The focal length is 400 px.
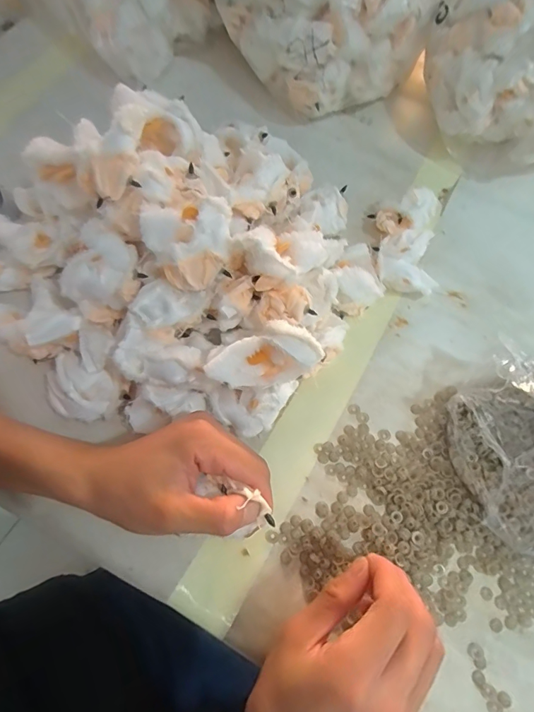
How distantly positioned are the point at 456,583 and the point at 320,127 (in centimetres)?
46.3

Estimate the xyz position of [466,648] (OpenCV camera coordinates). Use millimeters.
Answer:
(143, 210, 287)

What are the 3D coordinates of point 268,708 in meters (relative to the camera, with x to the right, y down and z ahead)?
(0.001, 0.199, 0.226)

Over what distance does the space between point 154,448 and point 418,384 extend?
233 mm

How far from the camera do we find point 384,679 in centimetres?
20.4

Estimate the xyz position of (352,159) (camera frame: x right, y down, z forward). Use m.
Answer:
(0.094, -0.215, 0.439)

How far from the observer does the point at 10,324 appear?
31.9cm

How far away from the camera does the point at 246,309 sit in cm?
31.5

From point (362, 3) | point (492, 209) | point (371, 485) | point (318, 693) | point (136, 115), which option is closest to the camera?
point (318, 693)

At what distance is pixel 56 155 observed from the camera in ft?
1.07

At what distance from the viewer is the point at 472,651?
0.29 meters

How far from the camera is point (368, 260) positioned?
378mm

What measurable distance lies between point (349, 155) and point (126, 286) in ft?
0.97

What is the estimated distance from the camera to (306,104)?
431 millimetres

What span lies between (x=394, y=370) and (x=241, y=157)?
0.23 meters

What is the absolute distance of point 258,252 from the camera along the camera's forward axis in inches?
11.44

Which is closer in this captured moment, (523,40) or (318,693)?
(318,693)

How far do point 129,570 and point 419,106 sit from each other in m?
0.58

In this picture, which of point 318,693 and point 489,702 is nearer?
point 318,693

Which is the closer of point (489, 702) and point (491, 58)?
point (489, 702)

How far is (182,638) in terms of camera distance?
1.277ft

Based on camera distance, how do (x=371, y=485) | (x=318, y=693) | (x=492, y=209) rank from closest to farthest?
(x=318, y=693)
(x=371, y=485)
(x=492, y=209)

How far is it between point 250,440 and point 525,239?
14.09 inches
